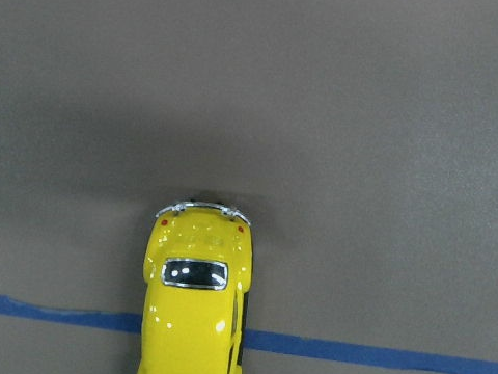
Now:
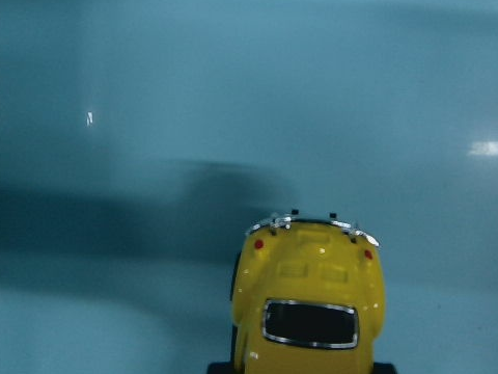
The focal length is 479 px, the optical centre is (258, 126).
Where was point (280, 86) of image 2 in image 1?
out of view
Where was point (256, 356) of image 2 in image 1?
moved
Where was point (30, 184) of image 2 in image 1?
out of view
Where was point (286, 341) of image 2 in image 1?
moved
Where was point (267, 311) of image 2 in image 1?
moved
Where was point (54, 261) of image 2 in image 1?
out of view
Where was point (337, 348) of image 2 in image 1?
moved
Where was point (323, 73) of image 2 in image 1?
out of view
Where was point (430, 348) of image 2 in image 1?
out of view
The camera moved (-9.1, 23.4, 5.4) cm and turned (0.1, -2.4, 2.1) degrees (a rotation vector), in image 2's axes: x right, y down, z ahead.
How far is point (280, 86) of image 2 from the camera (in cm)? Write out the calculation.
Match in image 1: out of view, so can't triangulate
Depth: about 19.2 cm
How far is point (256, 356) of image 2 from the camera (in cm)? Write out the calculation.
Match in image 1: it moved, so can't triangulate
Depth: about 11.0 cm
